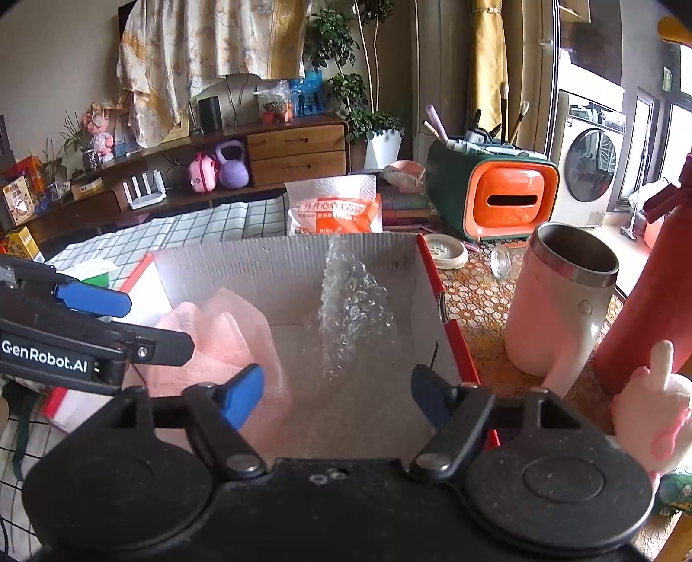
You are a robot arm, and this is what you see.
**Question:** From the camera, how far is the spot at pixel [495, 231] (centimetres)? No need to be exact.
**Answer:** Roughly 45 cm from the viewpoint.

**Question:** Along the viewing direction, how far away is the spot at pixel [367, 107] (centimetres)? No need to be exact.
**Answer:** Its depth is about 155 cm.

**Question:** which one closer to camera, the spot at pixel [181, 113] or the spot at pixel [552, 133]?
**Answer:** The spot at pixel [552, 133], it seems.

